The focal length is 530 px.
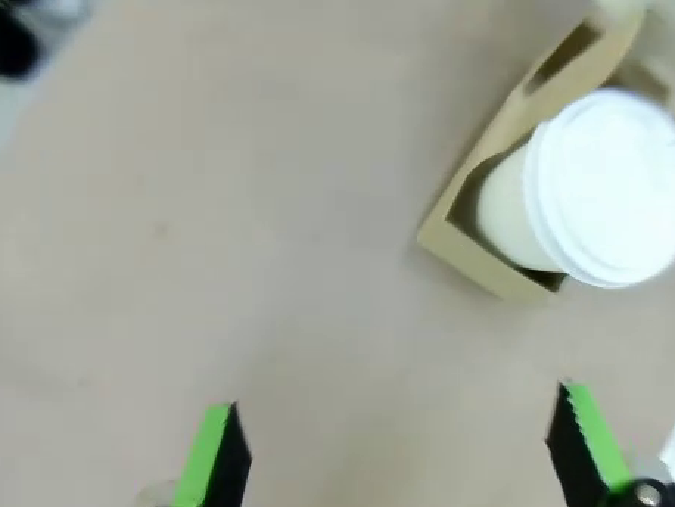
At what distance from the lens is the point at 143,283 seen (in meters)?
0.369

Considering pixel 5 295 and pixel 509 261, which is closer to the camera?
pixel 509 261

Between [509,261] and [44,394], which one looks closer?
[509,261]

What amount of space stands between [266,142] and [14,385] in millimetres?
270

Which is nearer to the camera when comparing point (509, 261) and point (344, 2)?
point (509, 261)

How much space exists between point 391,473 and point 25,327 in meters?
0.296

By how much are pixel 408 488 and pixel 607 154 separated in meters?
0.271

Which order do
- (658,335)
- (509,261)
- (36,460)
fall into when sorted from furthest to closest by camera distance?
(658,335), (36,460), (509,261)

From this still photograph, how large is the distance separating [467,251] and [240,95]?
20.3 cm

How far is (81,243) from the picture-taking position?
37.0 centimetres

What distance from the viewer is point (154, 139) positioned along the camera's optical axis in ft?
1.250

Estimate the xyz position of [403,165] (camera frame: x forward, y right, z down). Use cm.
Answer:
(38.8, 4.8, -6.5)

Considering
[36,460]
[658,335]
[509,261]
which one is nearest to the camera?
[509,261]

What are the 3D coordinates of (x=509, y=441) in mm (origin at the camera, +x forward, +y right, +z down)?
(369, 128, 140)

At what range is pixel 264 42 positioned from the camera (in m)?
0.394

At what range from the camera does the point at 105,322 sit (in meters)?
0.364

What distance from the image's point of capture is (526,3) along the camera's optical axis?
0.411 meters

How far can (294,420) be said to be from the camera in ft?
1.189

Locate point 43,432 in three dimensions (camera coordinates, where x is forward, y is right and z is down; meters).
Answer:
(0.351, -0.227, 0.133)

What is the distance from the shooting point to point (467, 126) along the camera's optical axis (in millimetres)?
395

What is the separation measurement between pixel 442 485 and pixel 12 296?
357 mm

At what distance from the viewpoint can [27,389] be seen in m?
0.354

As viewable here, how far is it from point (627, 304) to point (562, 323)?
2.50 inches
